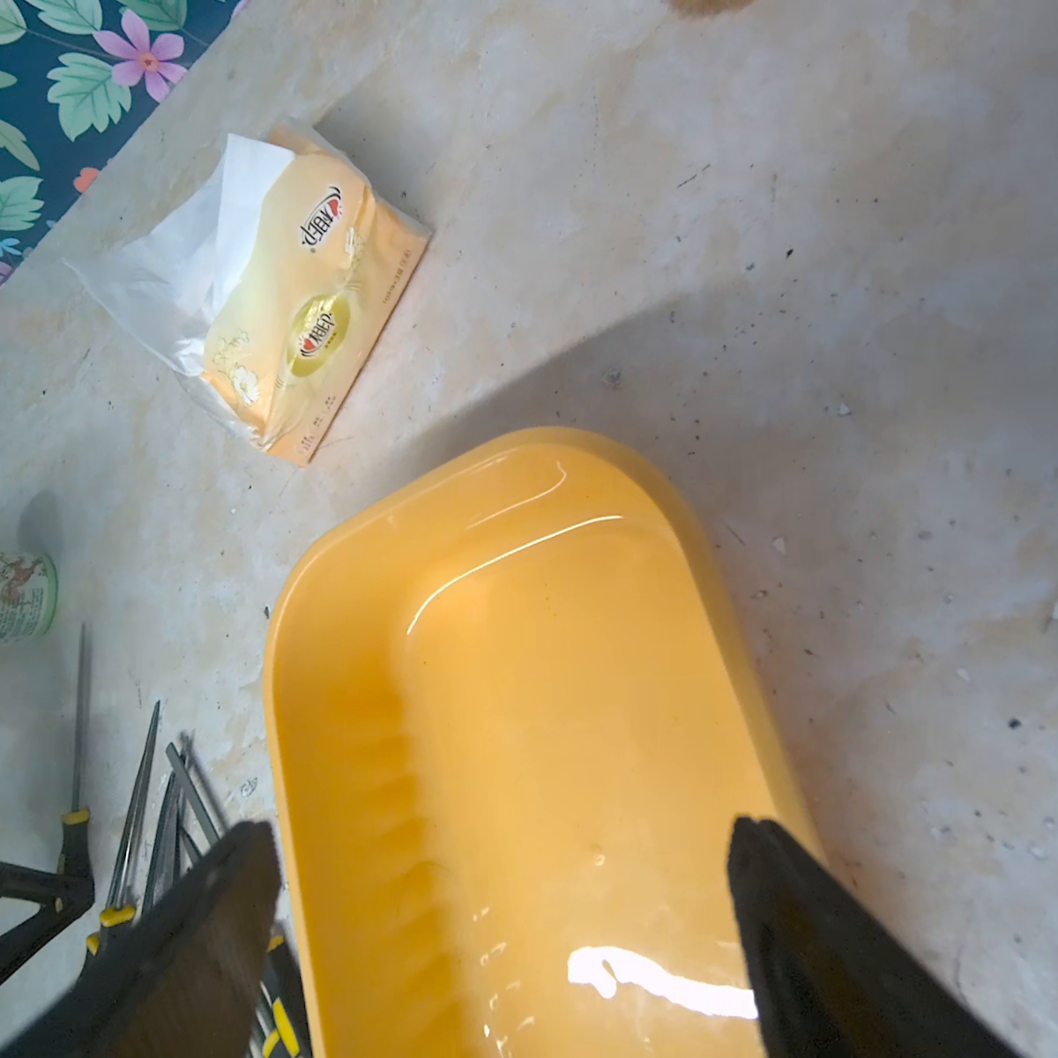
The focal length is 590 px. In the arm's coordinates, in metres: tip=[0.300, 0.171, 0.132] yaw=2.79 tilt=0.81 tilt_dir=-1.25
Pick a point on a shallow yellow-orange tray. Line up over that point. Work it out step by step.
Shallow yellow-orange tray: pixel (527, 747)
Where the gripper would land: (687, 729)
Gap right in the image ≈ -0.059 m
Gap up in the image ≈ -0.012 m
Image right, in the arm's axes = (cos(yaw), sin(yaw)) = (cos(2.79), sin(2.79)) = (-0.939, 0.344)
Image up, in the arm's axes = (-sin(yaw), cos(yaw)) = (-0.344, -0.939)
Move = gap right × image right + gap up × image up = -0.059 × (-0.939, 0.344) + (-0.012) × (-0.344, -0.939) = (0.060, -0.009) m
New position = tip + move = (0.300, 0.171) + (0.060, -0.009) = (0.360, 0.162) m
Distance to move = √(0.060² + (-0.009)²) = 0.061 m
Lined up before the move (within 0.02 m)? 0.061 ≥ 0.02, so no
